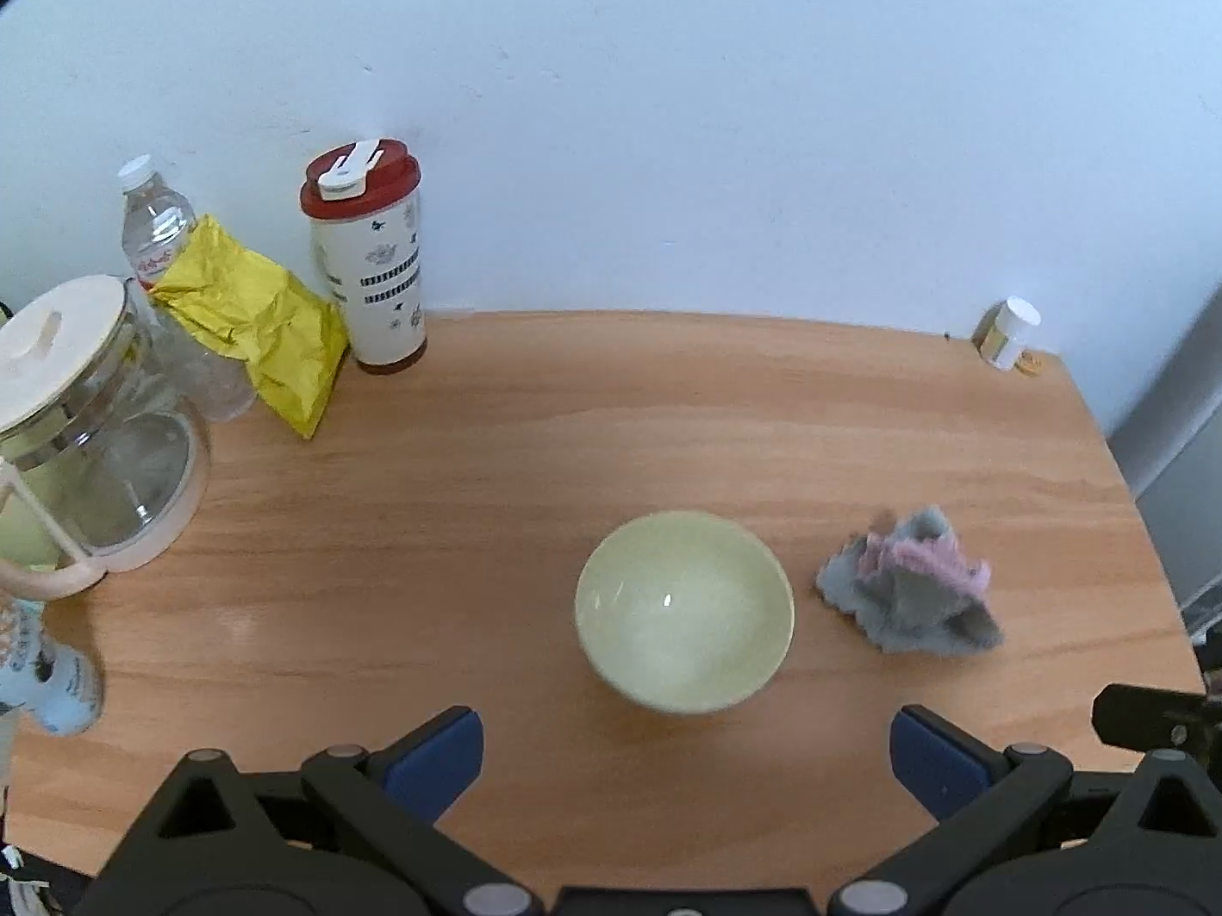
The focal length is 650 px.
Moving the cloth located at [910, 588] the least distance sideways to touch a side border, which border, left or right, would it touch?
Answer:
Right
If the cloth located at [910, 588] were shoved to the left across the picture, would it head toward the middle or the edge?
Answer:
The middle
